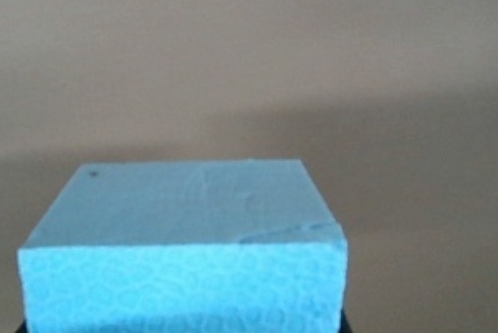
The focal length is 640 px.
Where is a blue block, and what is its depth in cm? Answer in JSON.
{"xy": [186, 284], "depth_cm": 11.5}
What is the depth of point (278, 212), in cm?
13.2
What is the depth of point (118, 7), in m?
0.247
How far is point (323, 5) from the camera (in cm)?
25.3
